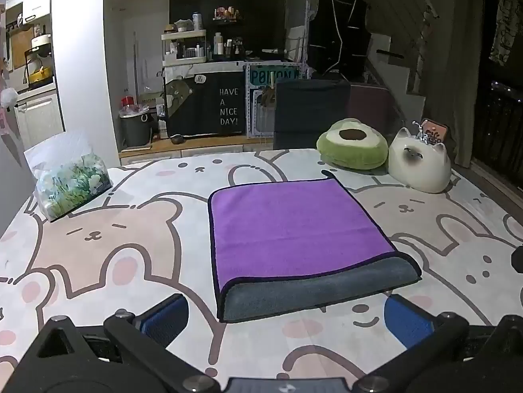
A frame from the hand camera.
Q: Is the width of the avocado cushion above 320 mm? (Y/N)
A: N
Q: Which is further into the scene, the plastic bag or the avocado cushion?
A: The avocado cushion, it's more distant.
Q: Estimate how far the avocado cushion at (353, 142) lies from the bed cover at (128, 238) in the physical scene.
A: Somewhere around 530 mm.
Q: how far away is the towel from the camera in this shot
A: Estimated at 509 mm.
